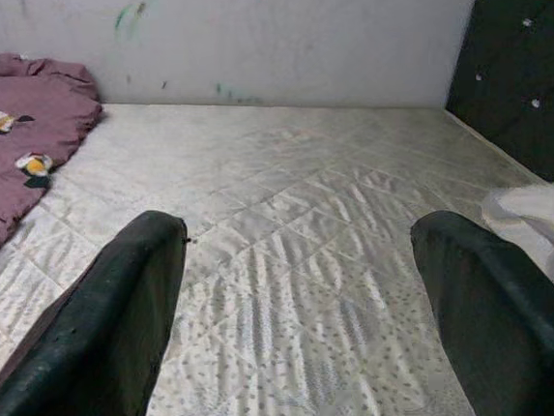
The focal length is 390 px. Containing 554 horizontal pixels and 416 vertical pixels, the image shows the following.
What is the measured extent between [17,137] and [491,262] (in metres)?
1.18

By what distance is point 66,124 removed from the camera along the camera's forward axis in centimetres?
107.9

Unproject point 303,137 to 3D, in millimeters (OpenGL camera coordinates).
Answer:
(78, 209, -1169)

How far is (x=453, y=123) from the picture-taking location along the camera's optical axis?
1.32 metres

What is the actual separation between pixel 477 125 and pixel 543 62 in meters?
0.28

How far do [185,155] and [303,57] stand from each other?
1.881 ft

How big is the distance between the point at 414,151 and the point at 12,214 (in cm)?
99.7

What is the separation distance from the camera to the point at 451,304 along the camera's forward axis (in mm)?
87

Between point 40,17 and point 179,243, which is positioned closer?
point 179,243

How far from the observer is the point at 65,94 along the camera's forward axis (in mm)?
1160

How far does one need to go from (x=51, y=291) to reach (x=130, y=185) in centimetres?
33.3

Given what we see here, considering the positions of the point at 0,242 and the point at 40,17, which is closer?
the point at 0,242

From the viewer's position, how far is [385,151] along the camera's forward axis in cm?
112.0

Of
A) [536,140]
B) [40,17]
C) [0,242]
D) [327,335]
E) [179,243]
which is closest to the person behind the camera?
[179,243]

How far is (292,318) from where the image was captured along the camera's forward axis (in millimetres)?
606

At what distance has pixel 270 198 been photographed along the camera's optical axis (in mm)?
886

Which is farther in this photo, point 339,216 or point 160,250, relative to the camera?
point 339,216

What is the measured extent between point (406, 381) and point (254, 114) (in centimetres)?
97.9

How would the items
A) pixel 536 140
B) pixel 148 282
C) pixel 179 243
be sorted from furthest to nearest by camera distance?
pixel 536 140 → pixel 179 243 → pixel 148 282

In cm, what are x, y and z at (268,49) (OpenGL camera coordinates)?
(-2.9, 52.9, -130.4)

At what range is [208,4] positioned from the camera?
48.00 inches

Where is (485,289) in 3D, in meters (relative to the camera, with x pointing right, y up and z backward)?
(0.039, -0.015, -0.074)

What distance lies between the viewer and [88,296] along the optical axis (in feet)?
0.21
